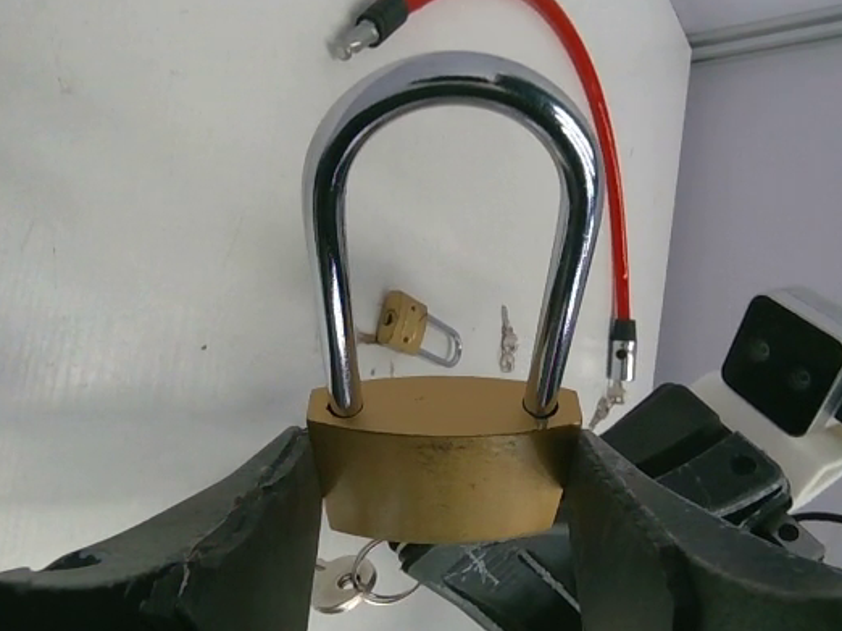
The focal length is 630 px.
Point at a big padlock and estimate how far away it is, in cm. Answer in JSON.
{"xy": [426, 457], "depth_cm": 12.5}
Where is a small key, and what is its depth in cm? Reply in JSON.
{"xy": [329, 593], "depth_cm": 17.6}
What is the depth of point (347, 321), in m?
0.117
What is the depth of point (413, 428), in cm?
12.5
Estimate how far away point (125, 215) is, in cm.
22.5
